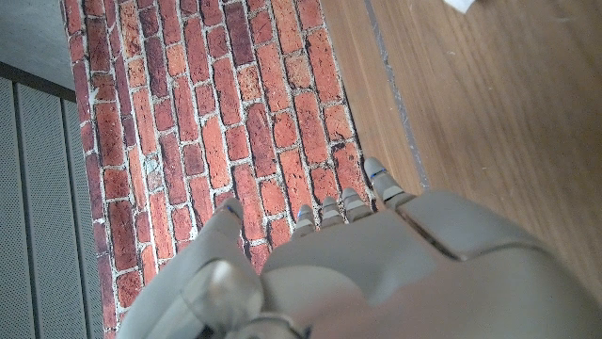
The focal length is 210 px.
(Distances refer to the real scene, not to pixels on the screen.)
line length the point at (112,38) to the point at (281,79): 59.0cm.
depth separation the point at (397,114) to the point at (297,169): 27.5cm.
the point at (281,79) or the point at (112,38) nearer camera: The point at (281,79).
